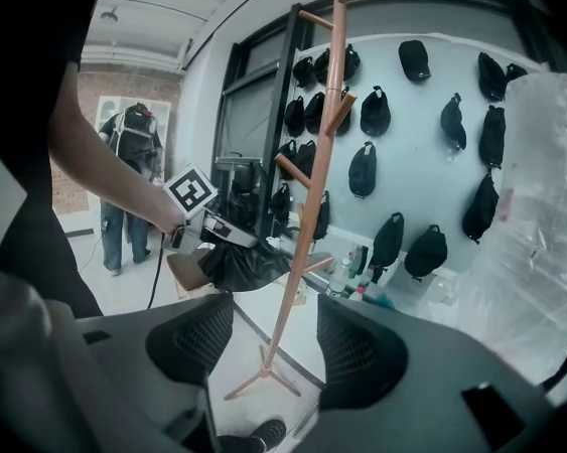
Question: Which one is less deep in the scene, the tall slim wooden coat stand at pixel (310, 203) or point (374, 191)? Reply in plain English.
Answer: Looking at the tall slim wooden coat stand at pixel (310, 203) and point (374, 191), the camera sits closer to the tall slim wooden coat stand at pixel (310, 203).

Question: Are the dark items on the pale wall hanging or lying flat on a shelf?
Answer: They are hanging.

Question: Distance of point (374, 191) relative to point (174, 320)? Reply in plain English.
Answer: distance from point (174, 320) to point (374, 191) is roughly 33.4 inches

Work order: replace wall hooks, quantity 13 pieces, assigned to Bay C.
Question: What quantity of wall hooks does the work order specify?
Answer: 13 pieces

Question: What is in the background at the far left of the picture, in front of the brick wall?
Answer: It is a person in a dark top and blue trousers, standing with straps across the back.

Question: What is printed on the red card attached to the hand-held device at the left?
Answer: The card is white, with a black square marker.

